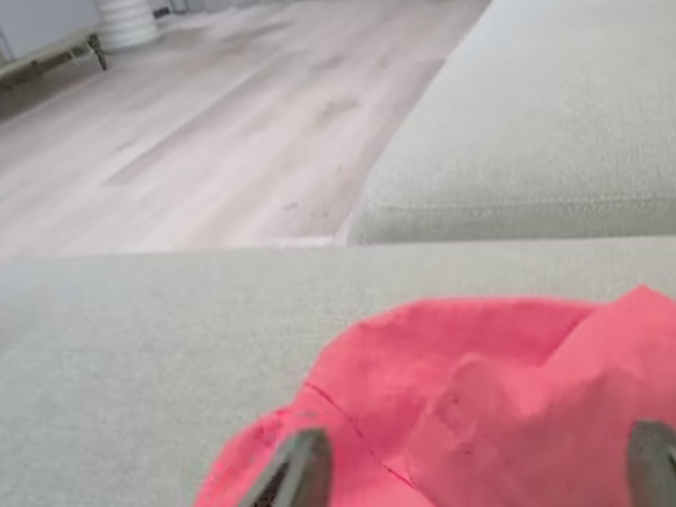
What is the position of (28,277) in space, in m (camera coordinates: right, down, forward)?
(-0.220, 0.021, 0.579)

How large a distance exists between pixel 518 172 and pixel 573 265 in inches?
9.34

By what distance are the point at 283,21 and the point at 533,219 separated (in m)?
3.196

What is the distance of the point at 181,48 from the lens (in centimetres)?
344.7

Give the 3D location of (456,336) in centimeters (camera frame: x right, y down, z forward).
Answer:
(4.9, 3.4, 30.1)

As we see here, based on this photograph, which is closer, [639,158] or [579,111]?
[639,158]

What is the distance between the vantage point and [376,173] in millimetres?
728

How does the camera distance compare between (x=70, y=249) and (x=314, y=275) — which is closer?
(x=314, y=275)

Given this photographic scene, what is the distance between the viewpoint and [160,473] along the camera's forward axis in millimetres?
323

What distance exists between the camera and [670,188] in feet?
1.890

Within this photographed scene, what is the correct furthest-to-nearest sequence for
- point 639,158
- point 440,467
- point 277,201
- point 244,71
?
point 244,71 > point 277,201 > point 639,158 > point 440,467

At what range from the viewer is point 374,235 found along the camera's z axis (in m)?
0.680

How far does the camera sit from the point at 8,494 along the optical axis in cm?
33.8

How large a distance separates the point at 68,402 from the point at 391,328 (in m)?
0.187

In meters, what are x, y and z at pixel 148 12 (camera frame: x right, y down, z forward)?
(-0.809, -1.040, 3.663)

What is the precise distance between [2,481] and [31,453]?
19mm

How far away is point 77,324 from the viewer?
0.477 m

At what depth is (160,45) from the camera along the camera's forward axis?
141.35 inches

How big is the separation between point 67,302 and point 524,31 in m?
0.729

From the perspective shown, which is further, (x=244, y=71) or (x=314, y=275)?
(x=244, y=71)

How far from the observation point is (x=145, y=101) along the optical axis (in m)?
2.732

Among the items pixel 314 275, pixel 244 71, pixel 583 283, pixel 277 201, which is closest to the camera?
pixel 583 283

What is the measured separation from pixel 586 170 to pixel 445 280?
0.255 m
